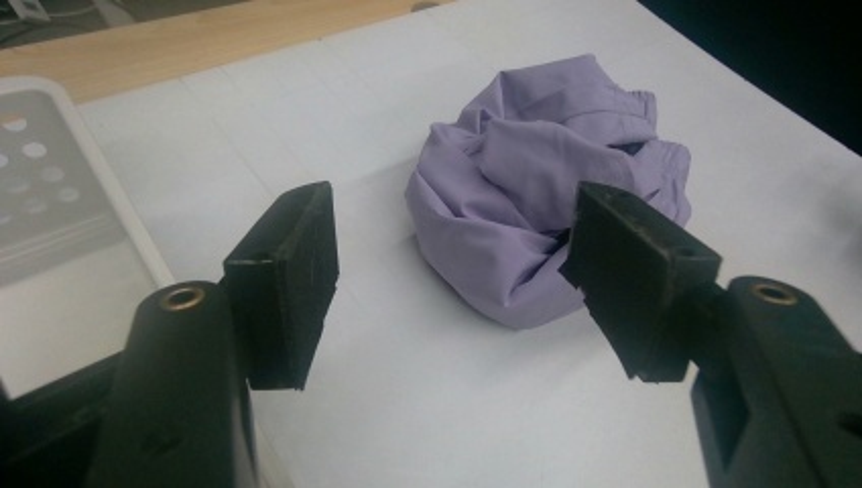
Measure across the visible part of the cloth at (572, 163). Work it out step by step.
Actual size: about 17.6 cm
Endpoints: (436, 271), (655, 99)
Size in pixels = sqrt((655 - 436)^2 + (271 - 99)^2) = 278 px
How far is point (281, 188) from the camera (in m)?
0.290
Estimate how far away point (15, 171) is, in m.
0.208
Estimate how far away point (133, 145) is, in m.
0.284
